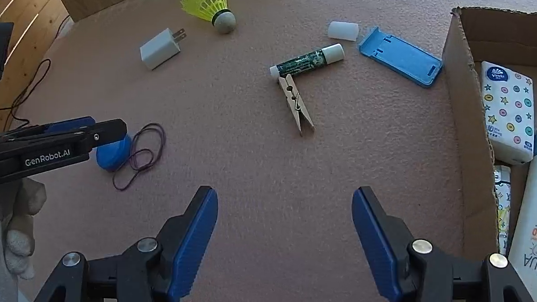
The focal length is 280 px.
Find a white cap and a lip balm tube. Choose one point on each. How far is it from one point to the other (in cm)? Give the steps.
White cap: at (343, 31), depth ≈ 26.2 cm
Lip balm tube: at (307, 61), depth ≈ 24.7 cm
Difference across the image ≈ 5.2 cm
Depth difference = 26.2 - 24.7 = 1.5 cm
Distance = √(difference across the image² + depth difference²) = √(5.2² + 1.5²) = 5.4 cm
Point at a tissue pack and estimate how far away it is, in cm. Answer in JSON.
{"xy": [508, 114], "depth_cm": 15.2}
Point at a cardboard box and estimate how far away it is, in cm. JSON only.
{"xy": [459, 88], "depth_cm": 18.0}
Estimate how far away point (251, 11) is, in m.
0.326
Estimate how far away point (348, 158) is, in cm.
20.9
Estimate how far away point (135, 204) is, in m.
0.234
